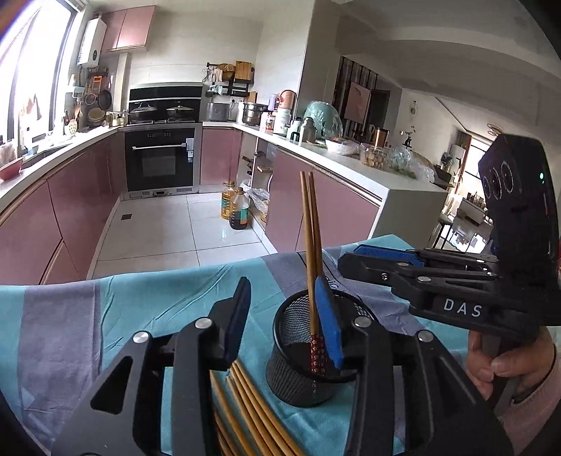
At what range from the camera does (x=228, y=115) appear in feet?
6.620

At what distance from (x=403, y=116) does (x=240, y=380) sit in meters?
4.712

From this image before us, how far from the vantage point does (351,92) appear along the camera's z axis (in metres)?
2.847

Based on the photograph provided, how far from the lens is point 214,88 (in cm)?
204.4

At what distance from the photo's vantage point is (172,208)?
1850 mm

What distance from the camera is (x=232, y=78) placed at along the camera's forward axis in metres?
2.080

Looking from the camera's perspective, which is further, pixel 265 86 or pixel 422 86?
pixel 422 86

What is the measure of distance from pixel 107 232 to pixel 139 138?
92.4 centimetres

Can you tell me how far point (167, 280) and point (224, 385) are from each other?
6.06 inches

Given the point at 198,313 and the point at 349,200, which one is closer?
the point at 198,313

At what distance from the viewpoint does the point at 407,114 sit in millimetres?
3430

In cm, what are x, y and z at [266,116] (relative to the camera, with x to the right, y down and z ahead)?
(-13.0, -91.7, 163.3)

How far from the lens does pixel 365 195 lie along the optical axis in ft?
2.170

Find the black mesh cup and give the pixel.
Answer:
(305, 354)

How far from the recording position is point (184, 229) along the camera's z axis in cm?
159.4

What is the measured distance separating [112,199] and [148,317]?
1988 mm

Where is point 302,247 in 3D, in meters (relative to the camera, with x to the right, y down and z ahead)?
(0.100, 0.104, 1.071)

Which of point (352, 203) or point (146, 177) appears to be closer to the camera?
point (352, 203)
